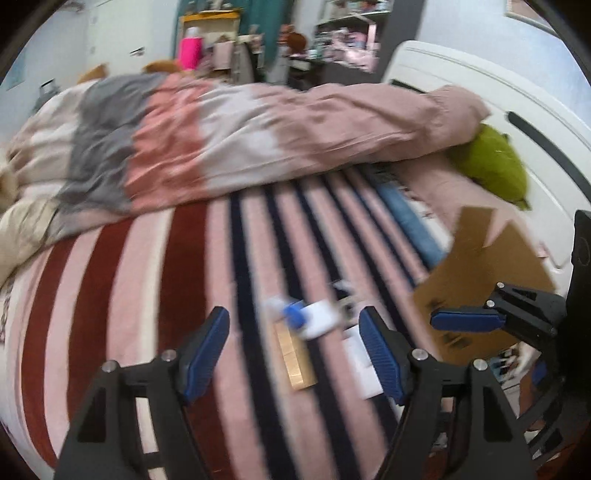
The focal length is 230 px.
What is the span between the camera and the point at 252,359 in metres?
0.234

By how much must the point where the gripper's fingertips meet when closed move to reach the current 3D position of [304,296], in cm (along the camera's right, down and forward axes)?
(1.4, 2.9, 17.3)

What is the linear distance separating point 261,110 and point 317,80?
114.1 centimetres

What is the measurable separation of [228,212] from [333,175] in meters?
0.293

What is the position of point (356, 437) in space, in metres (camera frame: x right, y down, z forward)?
(0.070, 0.212, 0.184)

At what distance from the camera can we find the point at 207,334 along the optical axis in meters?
0.089

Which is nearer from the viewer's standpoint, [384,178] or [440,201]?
[440,201]

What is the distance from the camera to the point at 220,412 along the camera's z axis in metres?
0.183

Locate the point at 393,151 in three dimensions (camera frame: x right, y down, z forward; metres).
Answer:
(0.260, -0.261, 0.517)

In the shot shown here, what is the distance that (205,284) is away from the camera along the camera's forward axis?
287 millimetres

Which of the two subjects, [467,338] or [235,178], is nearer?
[467,338]

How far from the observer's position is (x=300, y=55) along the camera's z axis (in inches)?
56.66

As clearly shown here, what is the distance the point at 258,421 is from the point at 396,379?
195 millimetres

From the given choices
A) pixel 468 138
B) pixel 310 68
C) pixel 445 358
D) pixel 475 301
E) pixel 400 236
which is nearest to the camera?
pixel 475 301

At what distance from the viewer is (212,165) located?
0.376 meters

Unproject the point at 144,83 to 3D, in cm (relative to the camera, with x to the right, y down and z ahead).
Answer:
(-36.5, -40.5, 34.4)

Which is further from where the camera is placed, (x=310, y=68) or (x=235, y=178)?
(x=310, y=68)

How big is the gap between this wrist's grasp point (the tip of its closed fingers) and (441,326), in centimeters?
11.0

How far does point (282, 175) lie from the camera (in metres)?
0.432

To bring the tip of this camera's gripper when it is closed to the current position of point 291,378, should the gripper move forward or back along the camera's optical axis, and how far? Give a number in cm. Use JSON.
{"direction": "forward", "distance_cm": 9.7}

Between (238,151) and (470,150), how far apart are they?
685 millimetres

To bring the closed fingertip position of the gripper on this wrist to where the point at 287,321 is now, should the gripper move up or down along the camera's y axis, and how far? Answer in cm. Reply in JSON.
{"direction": "down", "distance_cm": 4.6}

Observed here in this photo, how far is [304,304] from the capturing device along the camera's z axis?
296mm

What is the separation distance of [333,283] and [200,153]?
328mm

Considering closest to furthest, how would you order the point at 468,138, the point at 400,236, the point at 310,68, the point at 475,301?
the point at 475,301
the point at 400,236
the point at 468,138
the point at 310,68

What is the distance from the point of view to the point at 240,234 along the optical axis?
36.1 cm

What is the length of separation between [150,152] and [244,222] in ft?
0.748
